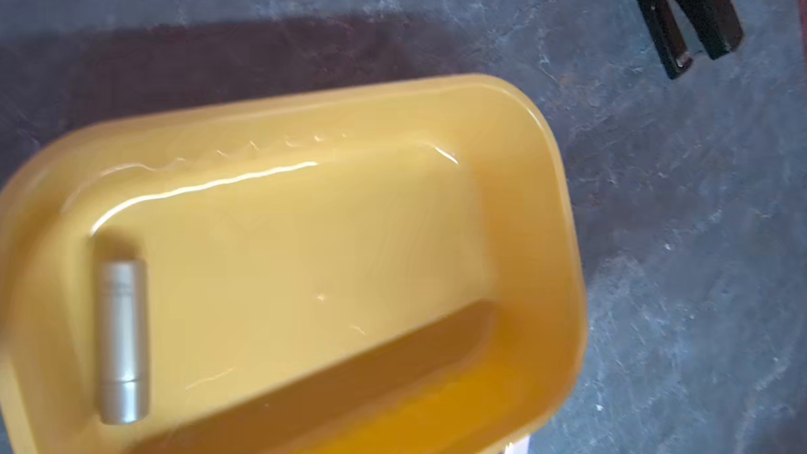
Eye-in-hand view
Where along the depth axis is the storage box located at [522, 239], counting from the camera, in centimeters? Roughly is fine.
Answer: 26
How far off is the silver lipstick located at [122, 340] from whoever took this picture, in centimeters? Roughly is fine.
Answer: 19
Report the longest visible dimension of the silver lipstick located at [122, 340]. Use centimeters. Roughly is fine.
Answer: 7
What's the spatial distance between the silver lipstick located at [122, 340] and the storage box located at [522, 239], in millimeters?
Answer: 210
